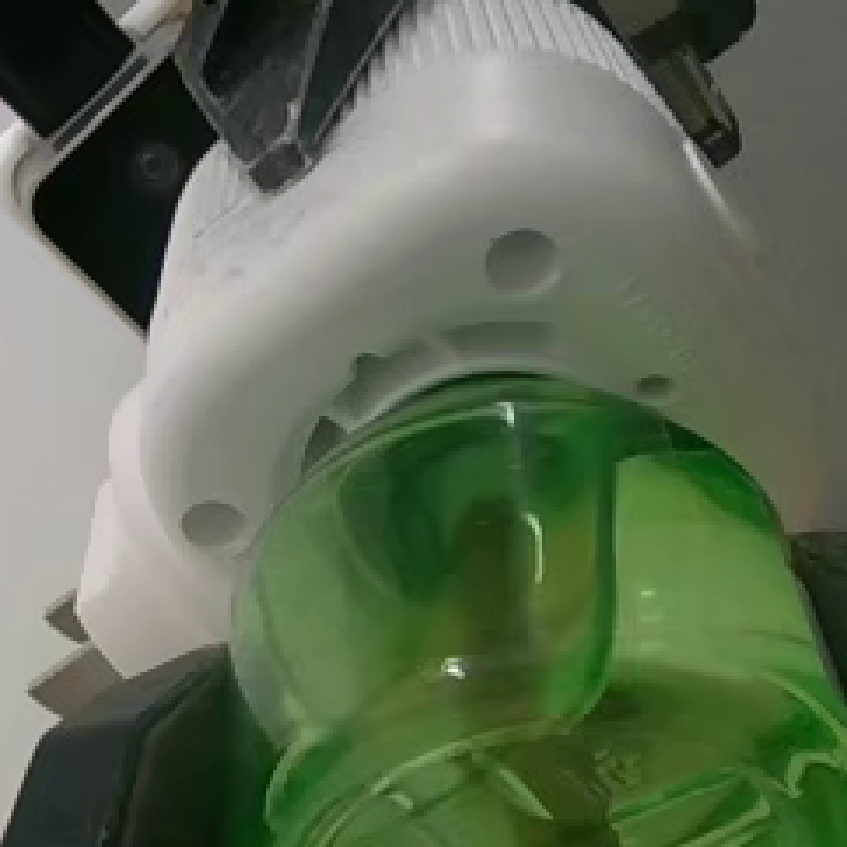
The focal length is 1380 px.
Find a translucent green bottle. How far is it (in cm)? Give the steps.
Location: (568, 785)
Edge pixels: (255, 715), (839, 699)
Size in pixels = sqrt((839 - 255)^2 + (715 - 699)^2) = 584 px
Actual size: about 3.8 cm
Depth = focal length * actual size / size in pixels = 1380 * 3.8 / 584 = 9.0 cm
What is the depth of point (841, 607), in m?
0.10
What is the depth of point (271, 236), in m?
0.11
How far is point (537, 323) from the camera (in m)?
0.11
